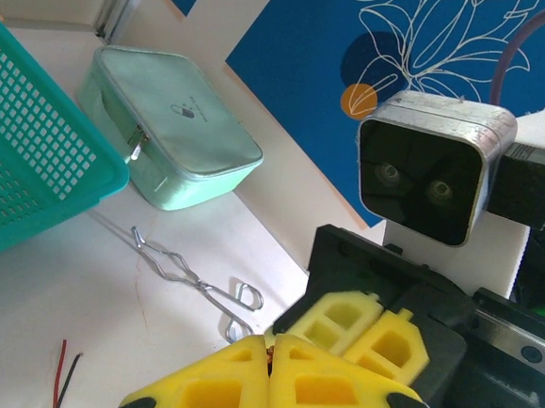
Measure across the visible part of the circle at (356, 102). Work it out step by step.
Real size ≈ 5.8 cm
Opposite edges: (346, 113), (372, 87)
Size in the image = √((372 - 346)² + (113 - 87)²) = 37 px
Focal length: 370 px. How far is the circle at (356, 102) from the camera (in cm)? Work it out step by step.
Depth = focal length × real size / size in the image = 370 × 5.8 / 37 = 58.0 cm
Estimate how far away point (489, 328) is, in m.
0.13
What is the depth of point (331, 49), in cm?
60.8
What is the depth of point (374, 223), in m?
0.69
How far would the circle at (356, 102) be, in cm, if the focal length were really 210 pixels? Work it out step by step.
Depth = focal length × real size / size in the image = 210 × 5.8 / 37 = 32.9 cm
